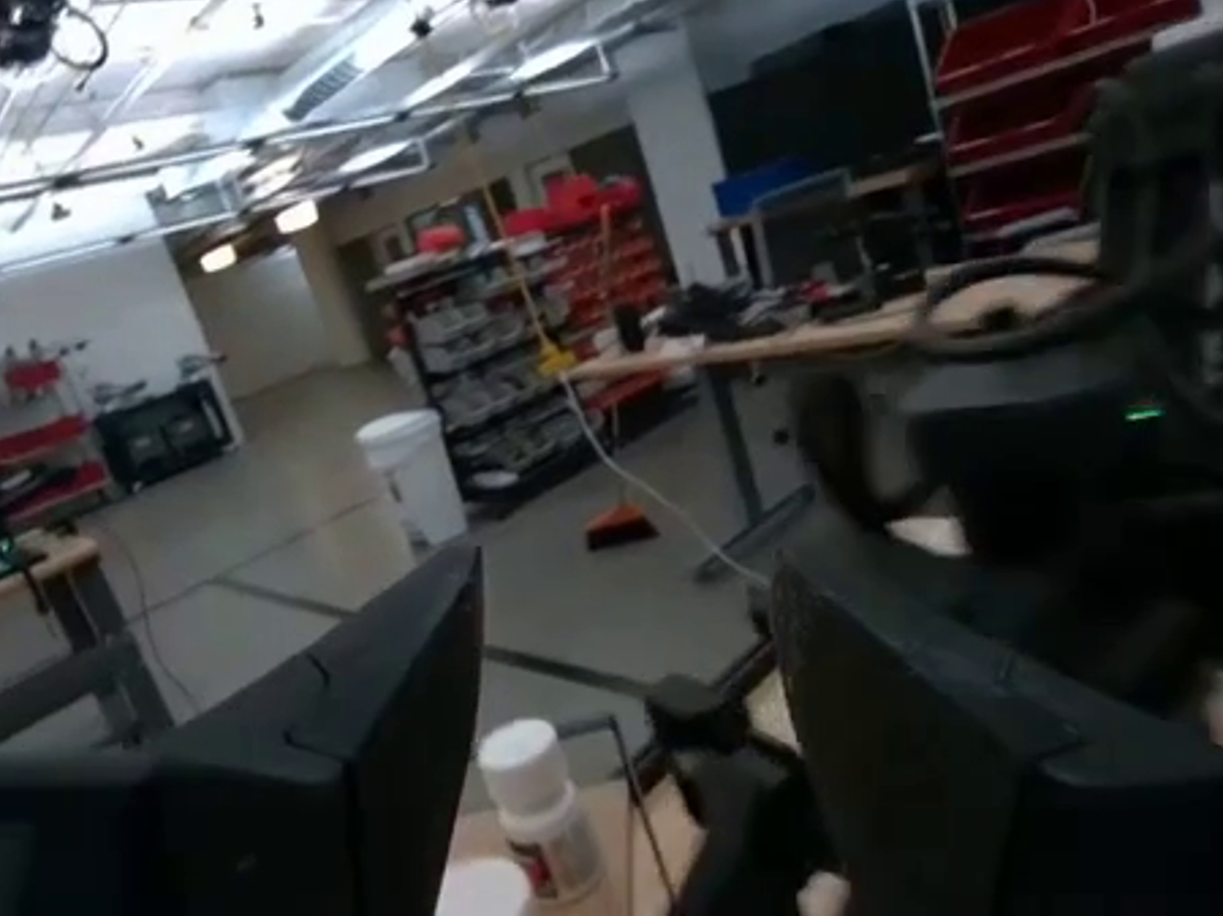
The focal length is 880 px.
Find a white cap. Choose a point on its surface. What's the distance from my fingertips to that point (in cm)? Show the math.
Where the fingertips would meet: at (644, 588), depth ≈ 11.0 cm
White cap: at (523, 765), depth ≈ 33.8 cm
Ahead = object depth − fingertip depth = 33.8 − 11.0 = 22.8 cm
Right of the fingertips ≈ -2.5 cm
Down from the fingertips ≈ 10.8 cm
Straight-line distance = √(ahead² + right² + down²) = √(22.8² + (-2.5)² + 10.8²) = 25.4 cm
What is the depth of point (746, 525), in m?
3.14
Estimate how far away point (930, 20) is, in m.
3.85
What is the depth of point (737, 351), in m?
2.42
